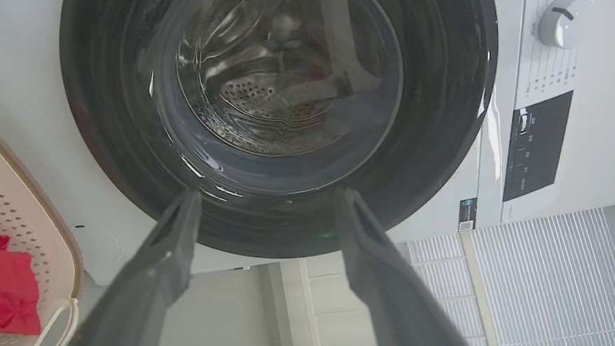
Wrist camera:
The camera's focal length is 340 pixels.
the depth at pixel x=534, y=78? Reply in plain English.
It's about 0.462 m away.
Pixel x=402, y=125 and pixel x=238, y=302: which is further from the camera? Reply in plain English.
Pixel x=238, y=302 is the more distant one.
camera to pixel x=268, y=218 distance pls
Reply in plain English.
0.511 m or so.
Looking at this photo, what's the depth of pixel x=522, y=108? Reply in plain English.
Estimated at 0.483 m.
